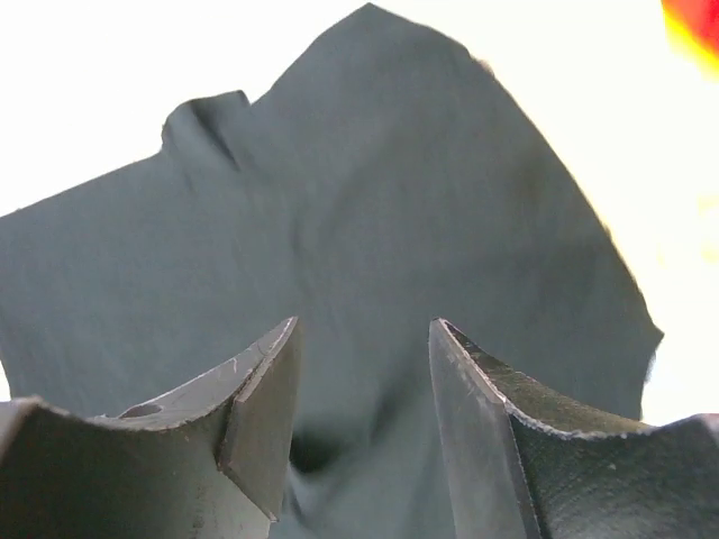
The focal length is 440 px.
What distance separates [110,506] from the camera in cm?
4.6

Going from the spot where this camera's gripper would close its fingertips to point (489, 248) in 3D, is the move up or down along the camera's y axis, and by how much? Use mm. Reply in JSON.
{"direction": "up", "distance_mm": 32}

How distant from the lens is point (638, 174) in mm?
193

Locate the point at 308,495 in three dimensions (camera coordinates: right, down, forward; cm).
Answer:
(-4.5, 16.5, 33.0)

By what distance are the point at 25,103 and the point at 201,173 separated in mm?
217

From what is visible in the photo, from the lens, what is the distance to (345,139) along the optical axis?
0.254 m

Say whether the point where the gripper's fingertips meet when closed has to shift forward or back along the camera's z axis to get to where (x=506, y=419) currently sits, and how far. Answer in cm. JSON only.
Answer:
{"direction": "back", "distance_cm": 7.7}

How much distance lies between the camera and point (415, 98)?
231mm

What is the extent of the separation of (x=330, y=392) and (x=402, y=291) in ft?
0.304

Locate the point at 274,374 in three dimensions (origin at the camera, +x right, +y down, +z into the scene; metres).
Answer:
(-0.022, 0.023, 0.104)

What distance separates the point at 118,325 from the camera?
1.287ft

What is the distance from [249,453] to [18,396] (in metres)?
0.590

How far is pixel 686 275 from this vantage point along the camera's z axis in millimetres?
193

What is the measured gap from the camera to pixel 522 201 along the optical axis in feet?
0.715

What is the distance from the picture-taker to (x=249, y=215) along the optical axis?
298mm

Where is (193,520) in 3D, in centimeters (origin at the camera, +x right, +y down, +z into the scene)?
(-2.6, 3.7, 6.5)

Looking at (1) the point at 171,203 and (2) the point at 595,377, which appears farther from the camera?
(1) the point at 171,203

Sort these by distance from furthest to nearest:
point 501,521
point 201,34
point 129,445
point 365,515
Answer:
point 365,515 > point 201,34 > point 501,521 > point 129,445

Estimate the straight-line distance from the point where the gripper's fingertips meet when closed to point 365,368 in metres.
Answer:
0.139

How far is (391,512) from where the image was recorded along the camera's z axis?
29.8 cm

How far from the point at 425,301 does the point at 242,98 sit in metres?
0.173

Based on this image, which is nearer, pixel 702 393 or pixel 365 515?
pixel 702 393

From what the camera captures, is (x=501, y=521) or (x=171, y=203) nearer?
(x=501, y=521)

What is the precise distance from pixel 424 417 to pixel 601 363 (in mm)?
106

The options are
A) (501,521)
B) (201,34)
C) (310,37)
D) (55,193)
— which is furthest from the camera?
(55,193)

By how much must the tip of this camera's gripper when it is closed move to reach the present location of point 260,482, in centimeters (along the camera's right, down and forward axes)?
(-2.2, 2.6, -5.7)
